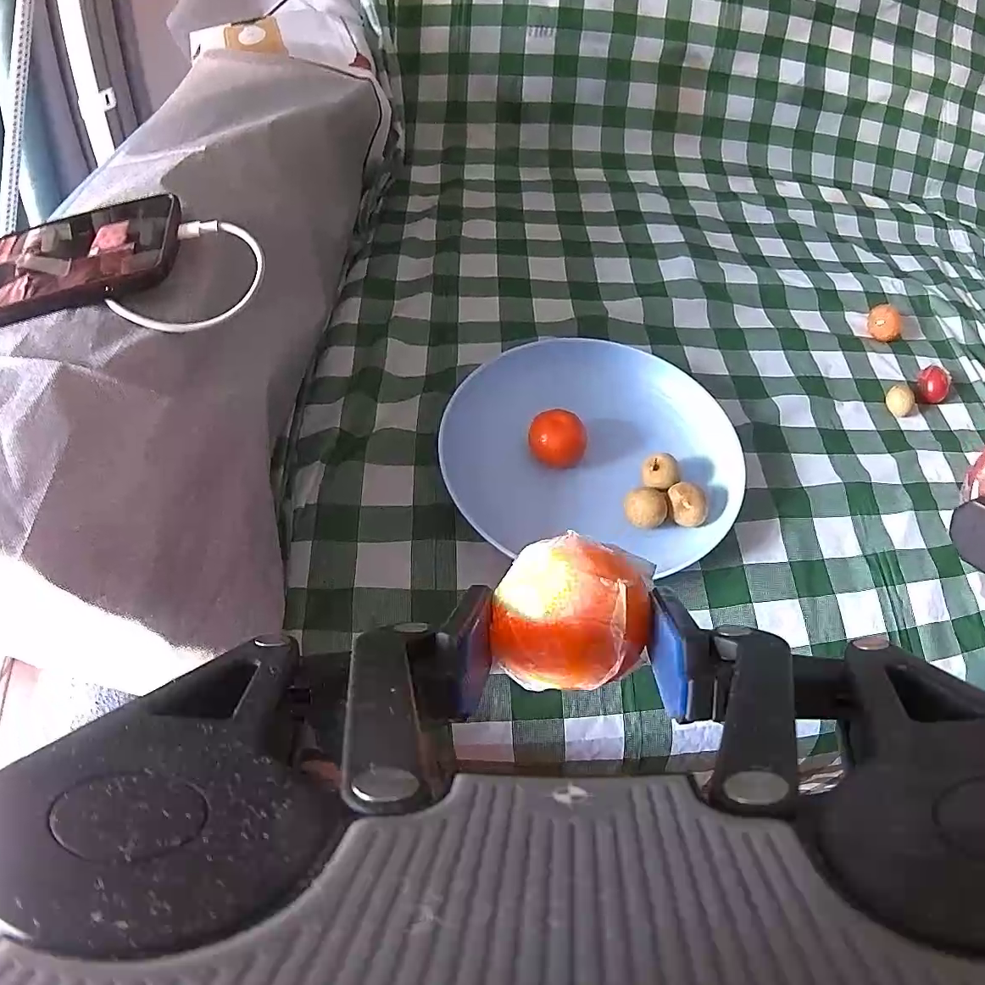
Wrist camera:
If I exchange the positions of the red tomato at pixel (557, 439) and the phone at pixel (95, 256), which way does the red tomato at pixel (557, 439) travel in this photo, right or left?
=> Left
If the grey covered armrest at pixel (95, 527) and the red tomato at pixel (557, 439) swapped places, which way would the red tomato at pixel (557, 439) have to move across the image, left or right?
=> Left
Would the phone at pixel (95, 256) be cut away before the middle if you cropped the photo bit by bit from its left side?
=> Yes
